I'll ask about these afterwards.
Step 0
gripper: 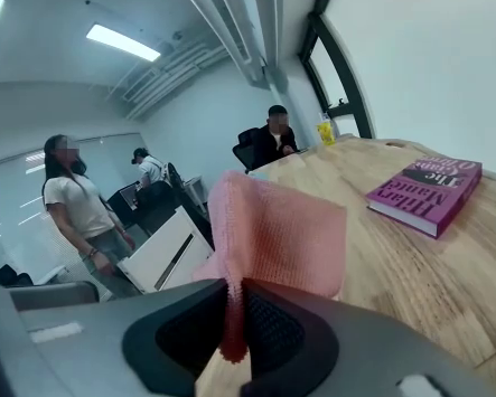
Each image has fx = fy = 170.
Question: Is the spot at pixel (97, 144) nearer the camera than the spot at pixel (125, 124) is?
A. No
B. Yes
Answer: B

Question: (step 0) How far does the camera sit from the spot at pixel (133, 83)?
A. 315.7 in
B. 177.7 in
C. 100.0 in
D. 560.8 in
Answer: C

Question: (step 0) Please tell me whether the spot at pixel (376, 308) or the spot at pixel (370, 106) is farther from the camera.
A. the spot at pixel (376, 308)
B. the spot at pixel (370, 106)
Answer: B

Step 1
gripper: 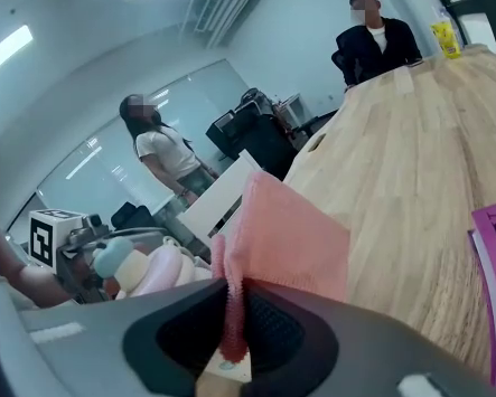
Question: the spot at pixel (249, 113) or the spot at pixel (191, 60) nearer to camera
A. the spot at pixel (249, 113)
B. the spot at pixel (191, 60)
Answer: A

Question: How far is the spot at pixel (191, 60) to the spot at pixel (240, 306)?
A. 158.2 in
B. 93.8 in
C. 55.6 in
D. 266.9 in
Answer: A

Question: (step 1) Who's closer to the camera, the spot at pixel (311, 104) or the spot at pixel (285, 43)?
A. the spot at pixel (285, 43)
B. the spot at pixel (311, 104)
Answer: A

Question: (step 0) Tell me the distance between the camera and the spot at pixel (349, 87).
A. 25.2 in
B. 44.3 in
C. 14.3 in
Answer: B

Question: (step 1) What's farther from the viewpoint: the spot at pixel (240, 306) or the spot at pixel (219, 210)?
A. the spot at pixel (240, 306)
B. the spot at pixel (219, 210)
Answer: B

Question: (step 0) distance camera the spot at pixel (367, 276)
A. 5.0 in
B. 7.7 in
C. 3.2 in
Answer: B

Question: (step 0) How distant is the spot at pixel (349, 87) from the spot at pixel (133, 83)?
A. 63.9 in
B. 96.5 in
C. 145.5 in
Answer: C

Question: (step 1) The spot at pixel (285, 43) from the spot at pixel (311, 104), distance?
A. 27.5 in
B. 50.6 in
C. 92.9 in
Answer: B

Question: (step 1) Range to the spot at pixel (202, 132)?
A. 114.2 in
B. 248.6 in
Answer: A

